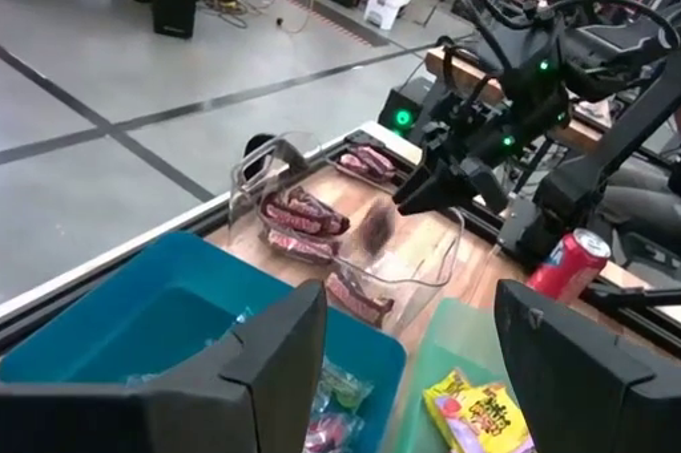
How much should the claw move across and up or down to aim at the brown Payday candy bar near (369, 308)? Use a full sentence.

Before approaching the brown Payday candy bar near (369, 308), the arm must first move 2.0 centimeters left and 20.5 centimeters down.

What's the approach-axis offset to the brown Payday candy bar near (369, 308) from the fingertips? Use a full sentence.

The approach-axis offset between the TCP and the brown Payday candy bar near (369, 308) is 34.1 centimeters.

